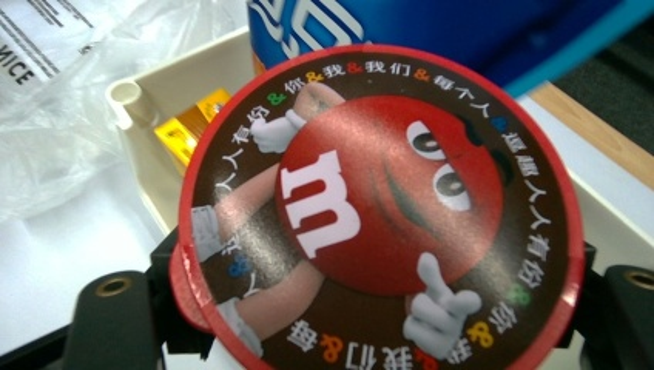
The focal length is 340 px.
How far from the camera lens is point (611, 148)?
343mm

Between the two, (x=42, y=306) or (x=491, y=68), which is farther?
(x=42, y=306)

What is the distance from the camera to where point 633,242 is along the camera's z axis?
194 mm

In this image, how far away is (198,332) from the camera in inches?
2.78

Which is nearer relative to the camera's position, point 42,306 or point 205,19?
point 42,306

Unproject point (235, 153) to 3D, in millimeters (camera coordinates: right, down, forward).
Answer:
(-20, -7, 74)

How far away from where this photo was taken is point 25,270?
0.223 m

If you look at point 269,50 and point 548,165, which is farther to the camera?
point 269,50

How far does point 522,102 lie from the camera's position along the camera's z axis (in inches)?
13.31

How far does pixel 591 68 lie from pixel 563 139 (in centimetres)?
143.3

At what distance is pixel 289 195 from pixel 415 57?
0.047m

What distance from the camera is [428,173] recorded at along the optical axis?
0.072 metres

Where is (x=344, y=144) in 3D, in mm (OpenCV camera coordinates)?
(4, -9, 74)

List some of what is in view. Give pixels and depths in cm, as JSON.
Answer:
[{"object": "round candy tub", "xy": [378, 208], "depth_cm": 6.9}]

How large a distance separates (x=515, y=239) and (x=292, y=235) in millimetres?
45

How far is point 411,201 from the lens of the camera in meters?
0.070

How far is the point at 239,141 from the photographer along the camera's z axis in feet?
0.245

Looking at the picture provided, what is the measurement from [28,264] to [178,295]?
0.237m
